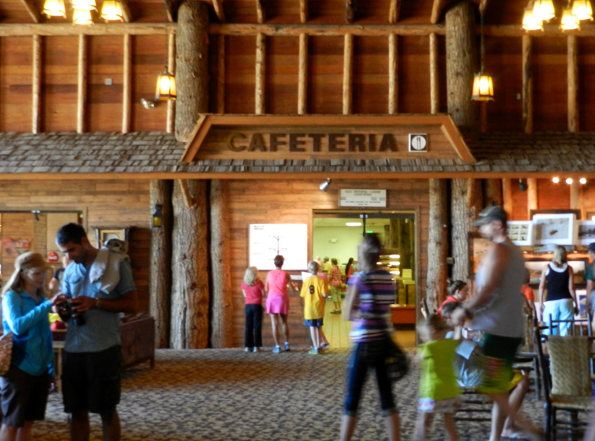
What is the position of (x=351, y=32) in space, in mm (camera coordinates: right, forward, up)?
(972, 13174, 3370)

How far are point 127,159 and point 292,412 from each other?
20.4ft

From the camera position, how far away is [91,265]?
5.01 metres

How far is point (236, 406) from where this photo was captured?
7799 millimetres

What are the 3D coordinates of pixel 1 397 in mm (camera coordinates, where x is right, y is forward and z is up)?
(-2022, 5093, -1209)

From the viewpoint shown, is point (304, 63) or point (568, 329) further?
point (304, 63)

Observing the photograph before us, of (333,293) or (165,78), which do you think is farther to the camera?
(333,293)

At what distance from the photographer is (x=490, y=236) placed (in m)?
5.15

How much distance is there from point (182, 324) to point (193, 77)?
14.0ft

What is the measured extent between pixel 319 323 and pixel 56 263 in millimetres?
6674

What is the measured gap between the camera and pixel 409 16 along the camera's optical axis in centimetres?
1322

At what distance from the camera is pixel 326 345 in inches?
493

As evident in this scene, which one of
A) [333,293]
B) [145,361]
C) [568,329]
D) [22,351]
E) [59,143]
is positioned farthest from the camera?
[333,293]

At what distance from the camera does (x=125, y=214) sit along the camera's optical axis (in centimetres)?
1338

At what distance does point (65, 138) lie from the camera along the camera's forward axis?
13.1 metres

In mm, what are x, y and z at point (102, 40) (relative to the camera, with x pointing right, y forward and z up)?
(-3545, 13545, 3271)

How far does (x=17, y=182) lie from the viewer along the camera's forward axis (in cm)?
1352

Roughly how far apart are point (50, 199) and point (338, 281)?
7530mm

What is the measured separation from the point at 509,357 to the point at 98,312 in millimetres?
2786

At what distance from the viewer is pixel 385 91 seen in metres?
13.2

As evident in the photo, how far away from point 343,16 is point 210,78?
2632 mm

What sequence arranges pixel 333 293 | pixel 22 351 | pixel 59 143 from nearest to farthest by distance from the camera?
pixel 22 351 → pixel 59 143 → pixel 333 293

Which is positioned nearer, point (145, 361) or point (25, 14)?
point (145, 361)
